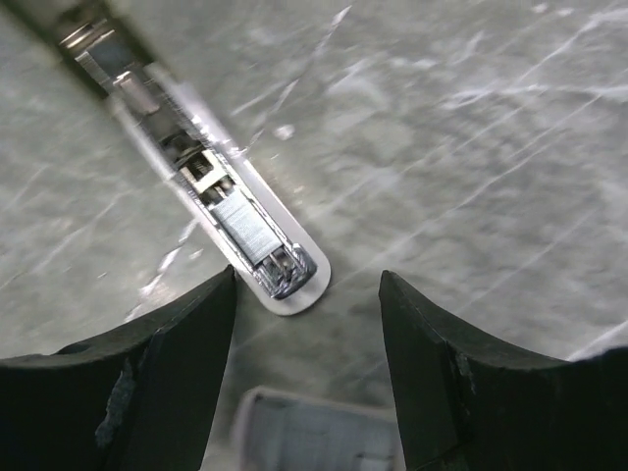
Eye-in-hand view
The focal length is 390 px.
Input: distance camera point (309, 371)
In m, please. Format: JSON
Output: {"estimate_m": 0.150}
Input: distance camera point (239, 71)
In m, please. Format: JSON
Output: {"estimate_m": 0.162}
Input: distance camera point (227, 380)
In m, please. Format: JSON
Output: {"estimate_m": 0.150}
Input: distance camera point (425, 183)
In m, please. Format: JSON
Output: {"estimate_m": 0.156}
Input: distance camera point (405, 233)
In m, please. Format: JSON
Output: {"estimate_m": 0.155}
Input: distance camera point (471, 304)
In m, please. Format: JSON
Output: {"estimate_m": 0.151}
